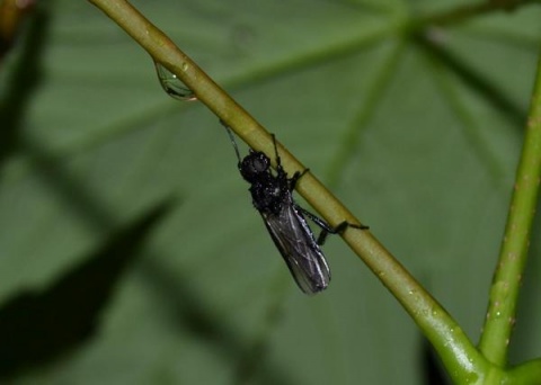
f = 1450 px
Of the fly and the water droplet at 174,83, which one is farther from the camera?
fly
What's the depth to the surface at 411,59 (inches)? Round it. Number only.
4
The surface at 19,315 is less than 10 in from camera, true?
Yes
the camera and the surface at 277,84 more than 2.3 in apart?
Yes
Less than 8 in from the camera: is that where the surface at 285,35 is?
Yes
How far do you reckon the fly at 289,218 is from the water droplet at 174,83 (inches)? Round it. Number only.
1
